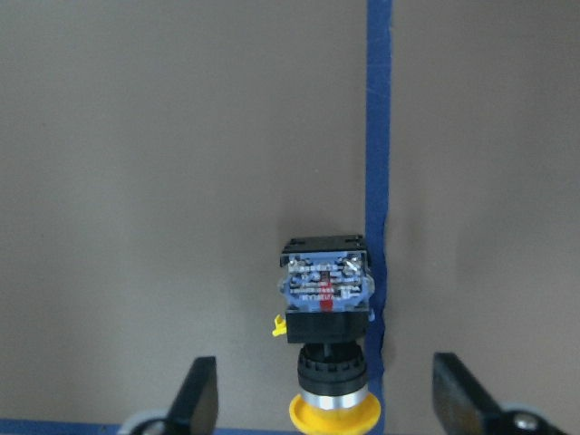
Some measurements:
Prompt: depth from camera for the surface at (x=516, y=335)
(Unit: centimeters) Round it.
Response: 19 cm.

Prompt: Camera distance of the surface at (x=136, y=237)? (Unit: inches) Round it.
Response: 8 in, roughly.

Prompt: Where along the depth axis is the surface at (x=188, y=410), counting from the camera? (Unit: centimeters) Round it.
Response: Close to 11 cm.

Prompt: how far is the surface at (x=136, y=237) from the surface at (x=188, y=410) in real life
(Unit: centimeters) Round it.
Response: Around 10 cm, point to point.

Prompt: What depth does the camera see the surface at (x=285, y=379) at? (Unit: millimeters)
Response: Estimated at 204 mm.

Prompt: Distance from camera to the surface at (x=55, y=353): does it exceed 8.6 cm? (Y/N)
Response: Y

